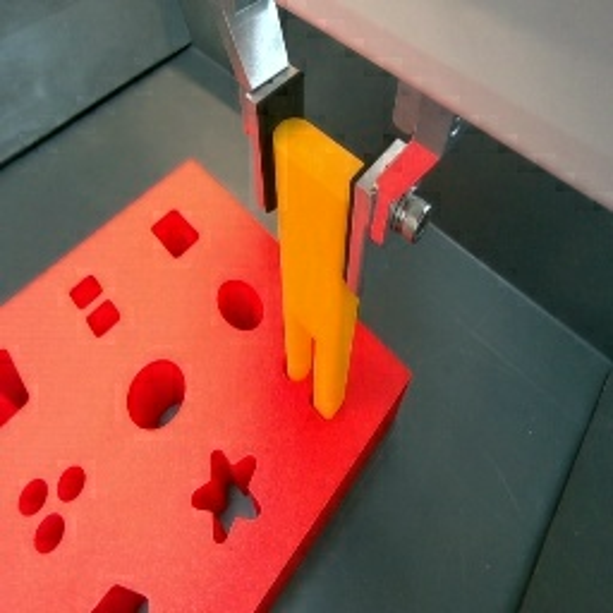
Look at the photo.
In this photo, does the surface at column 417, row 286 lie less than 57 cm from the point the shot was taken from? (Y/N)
Y.
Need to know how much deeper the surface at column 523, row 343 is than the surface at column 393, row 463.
The surface at column 523, row 343 is 4 cm farther back.
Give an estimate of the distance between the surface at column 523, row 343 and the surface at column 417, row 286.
About 9 cm.
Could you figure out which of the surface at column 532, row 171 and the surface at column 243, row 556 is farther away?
The surface at column 532, row 171 is more distant.
